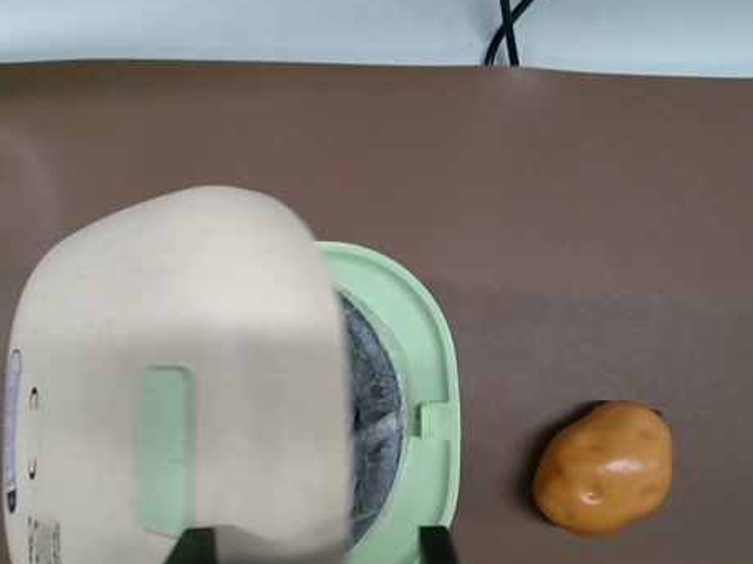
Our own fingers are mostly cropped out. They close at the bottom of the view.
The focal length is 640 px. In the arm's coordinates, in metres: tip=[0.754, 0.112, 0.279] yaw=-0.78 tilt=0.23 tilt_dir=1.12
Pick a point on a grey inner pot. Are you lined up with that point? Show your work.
Grey inner pot: at (378, 407)
Spot straight below the gripper: (321, 540)
Gap right in the picture ≈ 0.008 m
Gap up in the picture ≈ 0.028 m
Picture right, in the arm's axes = (cos(yaw), sin(yaw)) = (cos(-0.78), sin(-0.78)) = (0.711, -0.703)
Picture up, in the arm's axes = (-sin(yaw), cos(yaw)) = (0.703, 0.711)
Move = gap right × picture right + gap up × picture up = 0.008 × (0.711, -0.703) + 0.028 × (0.703, 0.711) = (0.025, 0.014) m
Goal = tip + move = (0.754, 0.112) + (0.025, 0.014) = (0.779, 0.126) m
Distance to move = √(0.025² + 0.014²) = 0.029 m
Lined up (within 0.02 m)? 0.029 ≥ 0.02, so no
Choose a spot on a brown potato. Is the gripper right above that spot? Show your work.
Brown potato: at (603, 477)
Spot straight below the gripper: (321, 540)
Gap right in the picture ≈ 0.131 m
Gap up in the picture ≈ -0.019 m (measured parallel to the ground, though from here the point appears above the landing spot)
Picture right, in the arm's axes = (cos(yaw), sin(yaw)) = (cos(-0.78), sin(-0.78)) = (0.711, -0.703)
Picture up, in the arm's axes = (-sin(yaw), cos(yaw)) = (0.703, 0.711)
Move = gap right × picture right + gap up × picture up = 0.131 × (0.711, -0.703) + (-0.019) × (0.703, 0.711) = (0.080, -0.106) m
Goal = tip + move = (0.754, 0.112) + (0.080, -0.106) = (0.834, 0.006) m
Distance to move = √(0.080² + (-0.106)²) = 0.133 m
Lined up (within 0.02 m)? 0.133 ≥ 0.02, so no
